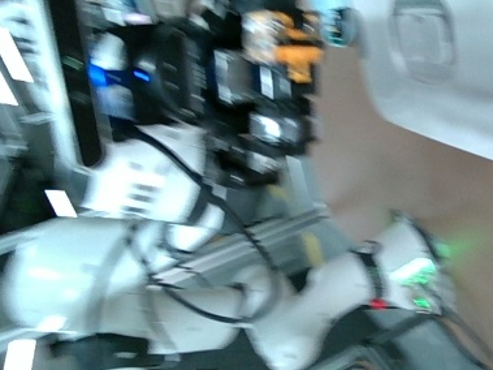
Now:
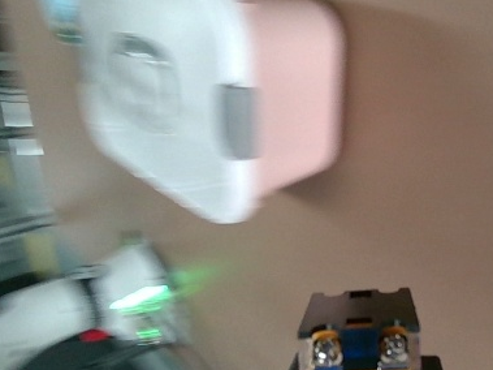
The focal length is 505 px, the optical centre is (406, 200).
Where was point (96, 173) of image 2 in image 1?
[361, 164]
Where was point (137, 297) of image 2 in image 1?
[410, 268]
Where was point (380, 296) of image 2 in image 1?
moved
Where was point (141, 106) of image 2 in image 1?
[417, 63]
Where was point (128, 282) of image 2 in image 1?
[402, 253]
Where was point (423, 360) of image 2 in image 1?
on the gripper
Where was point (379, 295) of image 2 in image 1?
moved
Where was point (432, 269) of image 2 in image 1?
out of view
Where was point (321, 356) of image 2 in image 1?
moved
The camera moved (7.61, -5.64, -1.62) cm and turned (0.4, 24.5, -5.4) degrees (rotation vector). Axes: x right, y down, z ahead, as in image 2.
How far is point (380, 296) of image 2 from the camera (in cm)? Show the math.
Match in image 1: it moved, so can't triangulate
Estimated depth ≈ 14.1 cm
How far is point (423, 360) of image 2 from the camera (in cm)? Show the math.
Match in image 1: it moves with the camera, so can't triangulate
Estimated depth ≈ 15.1 cm
